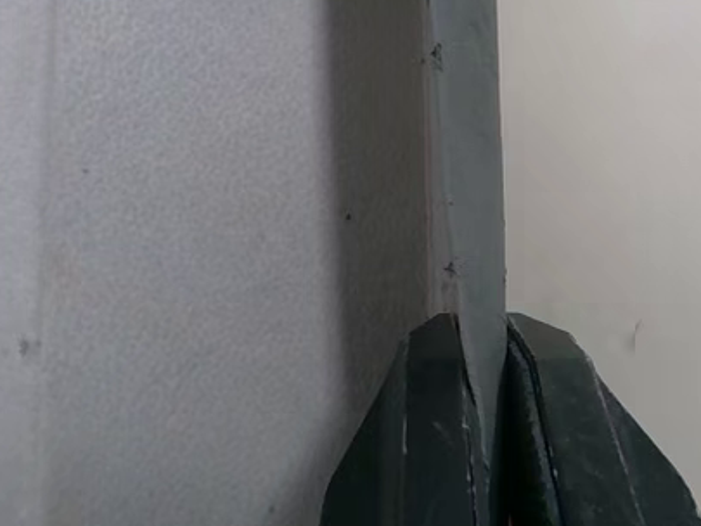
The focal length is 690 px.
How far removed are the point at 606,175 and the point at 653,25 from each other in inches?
1.22

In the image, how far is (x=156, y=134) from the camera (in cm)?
10.9

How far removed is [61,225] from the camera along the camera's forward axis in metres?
0.106

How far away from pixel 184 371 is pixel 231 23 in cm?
5.7

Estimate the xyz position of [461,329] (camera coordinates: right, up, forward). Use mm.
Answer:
(12, -7, 75)

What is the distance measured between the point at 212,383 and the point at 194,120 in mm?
41

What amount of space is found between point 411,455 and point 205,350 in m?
0.045

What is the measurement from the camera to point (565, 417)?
0.066 metres

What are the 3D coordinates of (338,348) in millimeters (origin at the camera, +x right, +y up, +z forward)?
(-2, -13, 101)

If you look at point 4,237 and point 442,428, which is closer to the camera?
point 442,428

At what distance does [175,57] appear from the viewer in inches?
4.42

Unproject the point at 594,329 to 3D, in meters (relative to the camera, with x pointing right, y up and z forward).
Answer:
(0.043, -0.012, 0.117)

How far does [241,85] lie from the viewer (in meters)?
0.111

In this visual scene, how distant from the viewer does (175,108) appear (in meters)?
0.110

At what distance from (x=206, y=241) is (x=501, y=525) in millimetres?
60

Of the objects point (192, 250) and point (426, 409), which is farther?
point (192, 250)

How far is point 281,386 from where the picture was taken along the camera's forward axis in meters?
0.100

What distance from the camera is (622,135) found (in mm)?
122

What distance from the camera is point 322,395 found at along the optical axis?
98mm

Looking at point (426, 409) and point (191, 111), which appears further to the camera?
point (191, 111)
